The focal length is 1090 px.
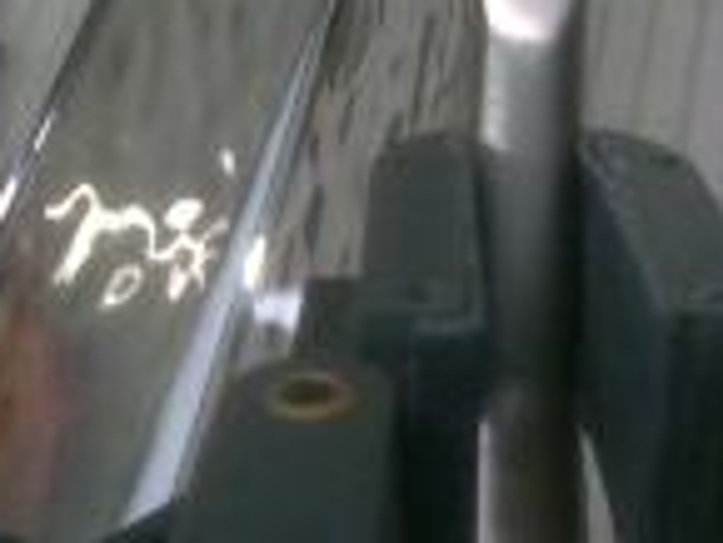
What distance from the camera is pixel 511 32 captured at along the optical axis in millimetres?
84

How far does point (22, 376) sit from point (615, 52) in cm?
13.4

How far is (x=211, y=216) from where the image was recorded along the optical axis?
0.22 meters

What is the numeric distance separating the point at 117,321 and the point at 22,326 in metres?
0.03

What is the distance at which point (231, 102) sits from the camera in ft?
0.70

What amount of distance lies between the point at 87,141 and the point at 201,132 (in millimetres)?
37

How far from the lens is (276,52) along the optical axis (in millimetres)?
226

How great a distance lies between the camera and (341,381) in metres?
0.07

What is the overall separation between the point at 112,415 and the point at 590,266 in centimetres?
13.6

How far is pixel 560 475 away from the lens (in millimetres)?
90

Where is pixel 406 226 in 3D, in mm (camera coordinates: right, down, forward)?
(3, -3, 80)

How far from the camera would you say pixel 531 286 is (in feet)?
0.29

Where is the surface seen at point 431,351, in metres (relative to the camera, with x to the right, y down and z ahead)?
(0.004, 0.005, 0.068)

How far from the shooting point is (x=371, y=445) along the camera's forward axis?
0.06 meters

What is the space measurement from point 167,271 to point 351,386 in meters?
0.14

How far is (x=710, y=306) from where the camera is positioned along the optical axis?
0.223 feet

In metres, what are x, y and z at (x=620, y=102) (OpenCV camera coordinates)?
(0.054, -0.036, 0.222)

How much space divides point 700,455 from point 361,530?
26 mm
